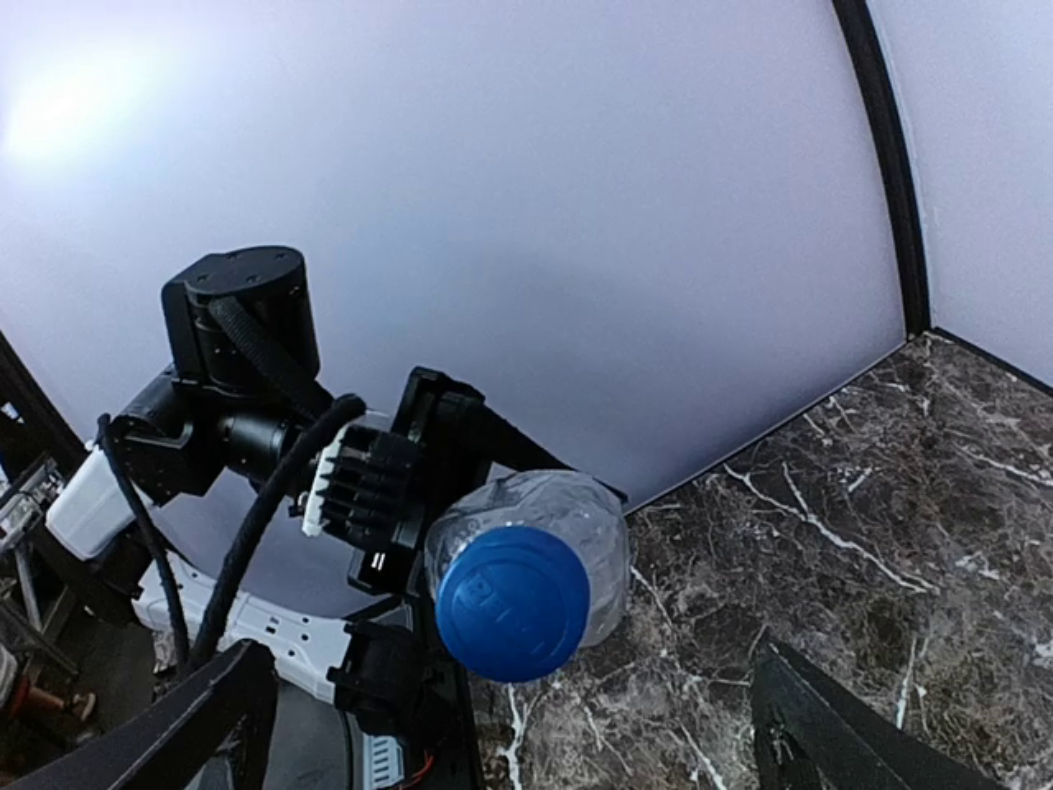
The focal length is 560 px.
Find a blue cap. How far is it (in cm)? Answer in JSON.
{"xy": [514, 593], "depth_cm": 10.1}
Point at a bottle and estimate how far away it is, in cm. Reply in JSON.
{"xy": [528, 555], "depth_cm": 10.3}
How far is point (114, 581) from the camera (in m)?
0.361
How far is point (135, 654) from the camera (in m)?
2.179
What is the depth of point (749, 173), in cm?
52.9
